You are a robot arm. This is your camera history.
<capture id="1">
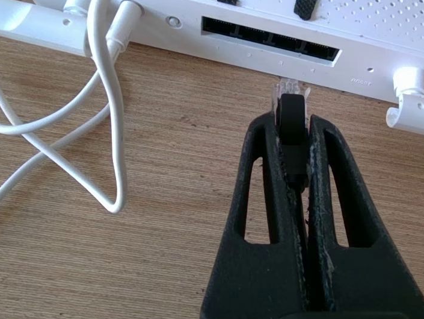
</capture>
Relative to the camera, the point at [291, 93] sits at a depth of 4.9 inches.
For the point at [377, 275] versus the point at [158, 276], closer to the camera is the point at [377, 275].
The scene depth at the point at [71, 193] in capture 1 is 5.8 inches.
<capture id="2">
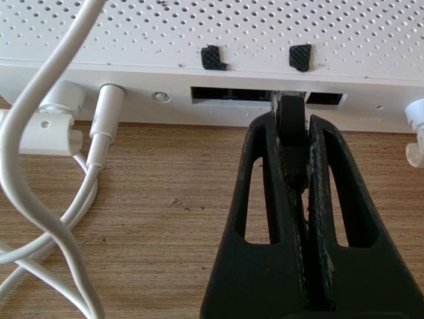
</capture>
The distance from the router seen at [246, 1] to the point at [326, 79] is 1.7 inches.
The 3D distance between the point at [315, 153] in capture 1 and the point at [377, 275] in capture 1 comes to 1.5 inches.
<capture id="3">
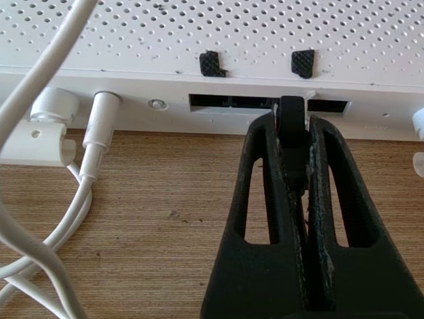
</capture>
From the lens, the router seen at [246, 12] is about 5.4 inches away.
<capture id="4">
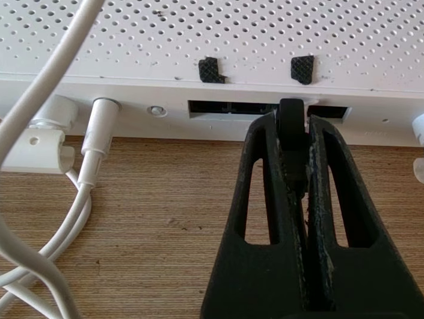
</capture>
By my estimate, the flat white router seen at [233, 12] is 5.4 inches from the camera.
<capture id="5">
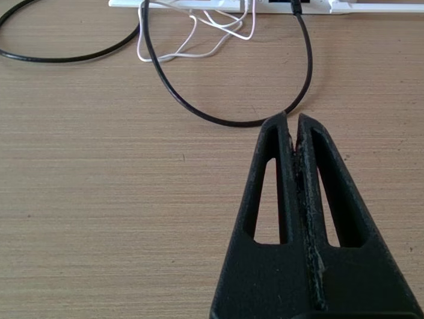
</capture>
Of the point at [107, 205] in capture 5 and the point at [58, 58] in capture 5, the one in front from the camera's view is the point at [107, 205] in capture 5.
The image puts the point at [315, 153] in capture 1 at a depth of 4.0 inches.
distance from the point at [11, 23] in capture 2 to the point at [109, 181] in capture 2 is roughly 2.5 inches
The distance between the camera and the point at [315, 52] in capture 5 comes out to 18.0 inches.
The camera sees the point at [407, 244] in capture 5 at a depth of 11.8 inches.
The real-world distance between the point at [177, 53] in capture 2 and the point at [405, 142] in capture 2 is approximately 3.9 inches.
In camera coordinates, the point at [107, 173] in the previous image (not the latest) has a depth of 5.9 inches.
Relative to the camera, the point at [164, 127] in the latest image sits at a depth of 15.4 inches.
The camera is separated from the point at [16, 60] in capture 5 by 19.0 inches.
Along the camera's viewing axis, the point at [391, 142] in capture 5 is 14.3 inches out.
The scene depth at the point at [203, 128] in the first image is 6.3 inches.
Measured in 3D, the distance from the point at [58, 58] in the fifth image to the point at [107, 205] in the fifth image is 8.8 inches.
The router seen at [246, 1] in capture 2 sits 5.6 inches from the camera.
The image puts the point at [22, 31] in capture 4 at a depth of 5.3 inches.
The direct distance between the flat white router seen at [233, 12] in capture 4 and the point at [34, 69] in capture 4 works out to 2.6 inches.
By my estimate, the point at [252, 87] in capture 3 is 4.9 inches from the camera.
